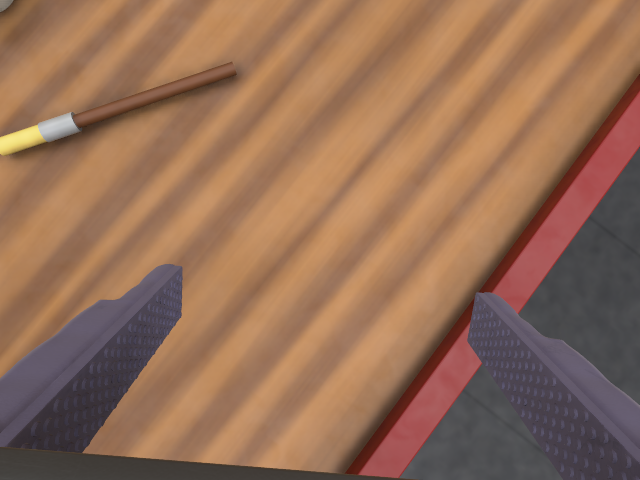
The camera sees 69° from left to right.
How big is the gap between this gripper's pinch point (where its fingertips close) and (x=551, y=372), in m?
0.095

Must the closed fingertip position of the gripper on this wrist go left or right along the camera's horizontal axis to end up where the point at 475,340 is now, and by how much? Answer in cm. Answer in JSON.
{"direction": "right", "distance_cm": 6.3}

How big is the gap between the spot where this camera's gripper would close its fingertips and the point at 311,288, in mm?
217

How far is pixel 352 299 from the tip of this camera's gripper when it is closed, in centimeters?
22.0

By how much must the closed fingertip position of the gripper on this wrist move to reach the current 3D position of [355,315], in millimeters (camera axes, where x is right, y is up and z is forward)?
(29, -40, 216)

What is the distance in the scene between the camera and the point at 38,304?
0.415m

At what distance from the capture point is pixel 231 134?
430 millimetres

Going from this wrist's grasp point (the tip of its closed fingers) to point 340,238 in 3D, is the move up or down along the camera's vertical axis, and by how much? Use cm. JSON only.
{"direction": "up", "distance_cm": 3.0}

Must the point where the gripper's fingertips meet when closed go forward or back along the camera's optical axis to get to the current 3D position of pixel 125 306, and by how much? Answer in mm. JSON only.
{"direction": "back", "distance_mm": 54}

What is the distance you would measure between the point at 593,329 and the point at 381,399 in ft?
3.670

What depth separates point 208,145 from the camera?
429 millimetres

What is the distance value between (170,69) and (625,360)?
1387 mm

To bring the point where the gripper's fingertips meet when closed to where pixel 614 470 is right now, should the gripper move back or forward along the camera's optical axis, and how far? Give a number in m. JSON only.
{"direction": "back", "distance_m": 0.098}

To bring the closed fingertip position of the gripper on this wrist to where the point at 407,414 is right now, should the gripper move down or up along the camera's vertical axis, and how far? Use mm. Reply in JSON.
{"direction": "down", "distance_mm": 117}

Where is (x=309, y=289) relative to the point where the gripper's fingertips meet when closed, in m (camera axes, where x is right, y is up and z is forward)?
(-0.013, -0.017, 0.216)

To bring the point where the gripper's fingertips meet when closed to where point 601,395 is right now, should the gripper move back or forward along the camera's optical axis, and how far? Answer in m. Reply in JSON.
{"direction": "back", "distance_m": 0.081}

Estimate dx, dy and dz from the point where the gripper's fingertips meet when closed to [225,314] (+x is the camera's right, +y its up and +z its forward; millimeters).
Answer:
(-89, -39, 213)

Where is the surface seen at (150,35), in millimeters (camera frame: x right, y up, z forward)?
(-159, 192, 435)

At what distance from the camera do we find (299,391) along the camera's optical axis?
416 millimetres

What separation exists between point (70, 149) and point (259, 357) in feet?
0.842
